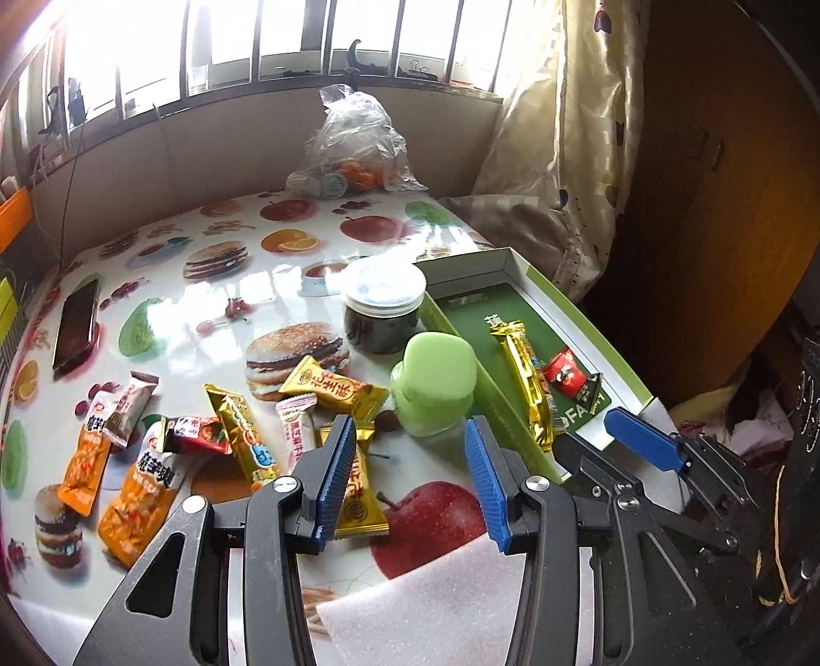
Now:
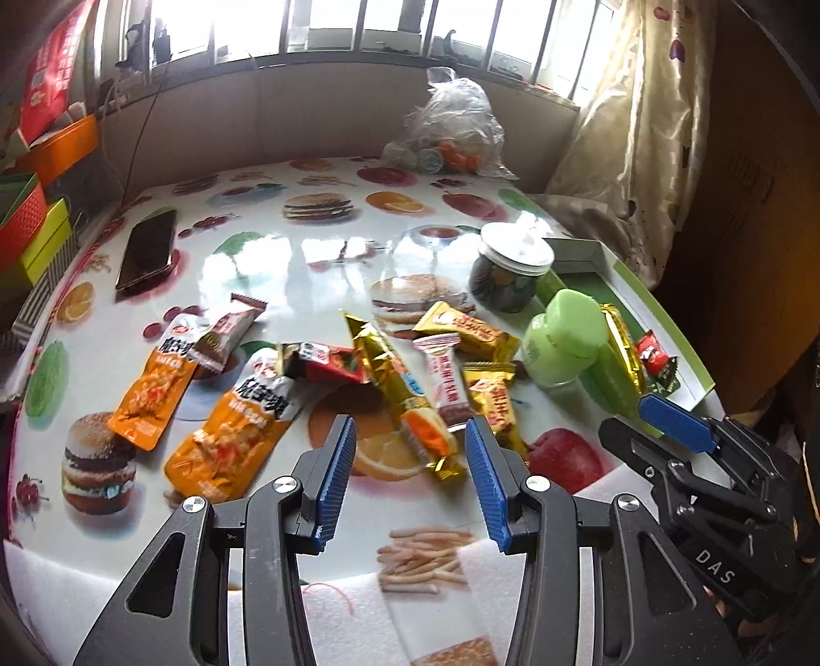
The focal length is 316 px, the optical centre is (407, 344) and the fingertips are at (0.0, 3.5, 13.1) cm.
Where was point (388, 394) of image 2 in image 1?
[243, 465]
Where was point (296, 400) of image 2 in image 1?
[181, 470]
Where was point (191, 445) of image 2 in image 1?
[112, 511]
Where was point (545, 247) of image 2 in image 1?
[416, 278]
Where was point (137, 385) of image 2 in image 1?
[73, 460]
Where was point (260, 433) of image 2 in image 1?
[156, 500]
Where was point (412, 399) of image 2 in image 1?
[258, 471]
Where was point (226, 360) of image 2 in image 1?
[129, 436]
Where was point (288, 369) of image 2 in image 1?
[166, 446]
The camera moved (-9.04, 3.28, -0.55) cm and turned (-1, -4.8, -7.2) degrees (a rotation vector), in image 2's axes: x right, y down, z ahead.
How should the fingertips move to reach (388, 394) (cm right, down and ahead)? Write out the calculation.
Match in image 1: (243, 465)
Lens distortion: too large to triangulate
Depth ≈ 19.2 cm
Right of the camera = (x − centre x) × depth / focal length = (388 − 407) × 19.2 / 316 = -1.2 cm
Down from the camera = (y − centre y) × depth / focal length = (394 − 344) × 19.2 / 316 = 3.0 cm
From the fingertips = (right, down, depth) − fingertips = (-1.2, 3.0, 19.2) − (0.0, 3.5, 13.1) = (-1.2, -0.5, 6.1) cm
Is that point where the fingertips would close? no
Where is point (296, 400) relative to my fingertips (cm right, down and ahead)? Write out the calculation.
Match in image 1: (181, 470)
Lens distortion: too large to triangulate
Depth ≈ 19.6 cm
Right of the camera ≈ -7.2 cm
Down from the camera ≈ 3.7 cm
From the fingertips = (right, down, depth) − fingertips = (-7.2, 3.7, 19.6) − (0.0, 3.5, 13.1) = (-7.2, 0.2, 6.5) cm
Is that point where the fingertips would close? no
